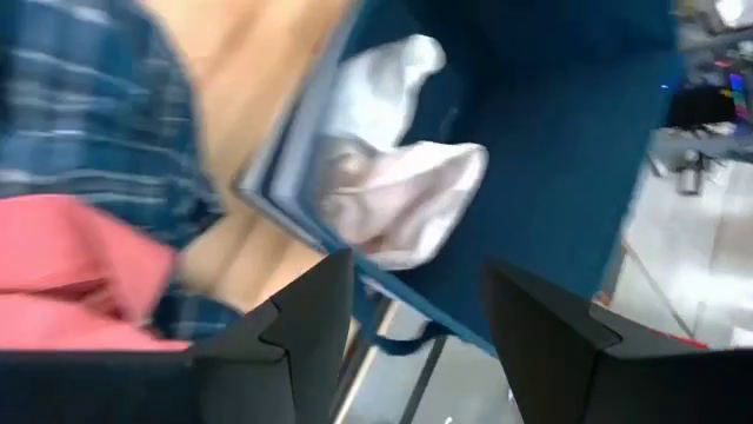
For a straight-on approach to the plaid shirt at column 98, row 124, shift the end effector 152 millimetres left and 30 millimetres up.
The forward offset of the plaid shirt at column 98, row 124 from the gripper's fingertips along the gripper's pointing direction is 101 millimetres.
